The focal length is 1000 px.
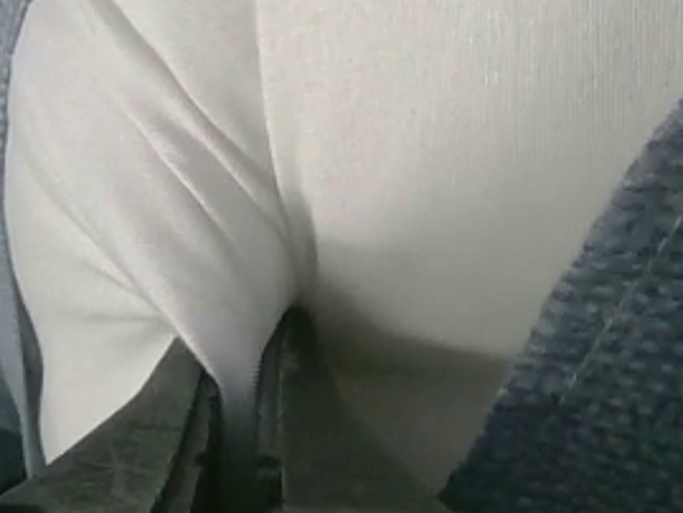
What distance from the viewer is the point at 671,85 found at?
0.099 meters

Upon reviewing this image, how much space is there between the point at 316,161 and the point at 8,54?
0.047 metres

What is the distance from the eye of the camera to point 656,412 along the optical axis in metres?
0.100

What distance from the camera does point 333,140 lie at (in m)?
0.116

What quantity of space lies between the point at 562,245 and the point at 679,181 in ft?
0.056

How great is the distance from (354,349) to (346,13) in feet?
0.139

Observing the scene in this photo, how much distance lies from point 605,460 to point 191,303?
5.0 cm

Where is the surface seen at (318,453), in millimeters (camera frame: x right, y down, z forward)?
(-2, 17, 90)

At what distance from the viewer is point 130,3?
0.121 metres

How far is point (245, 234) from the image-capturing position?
12.2 centimetres

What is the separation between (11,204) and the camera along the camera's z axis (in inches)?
5.56

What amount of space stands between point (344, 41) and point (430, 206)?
0.021 metres

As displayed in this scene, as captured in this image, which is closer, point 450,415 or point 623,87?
point 623,87

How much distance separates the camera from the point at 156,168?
0.122 metres

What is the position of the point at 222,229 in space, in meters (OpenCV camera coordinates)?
(-0.015, -0.003, 0.121)

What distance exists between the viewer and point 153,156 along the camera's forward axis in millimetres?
122

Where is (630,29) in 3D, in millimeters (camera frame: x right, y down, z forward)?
(29, -23, 99)

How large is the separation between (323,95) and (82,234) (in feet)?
0.129

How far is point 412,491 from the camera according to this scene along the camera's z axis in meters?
0.082
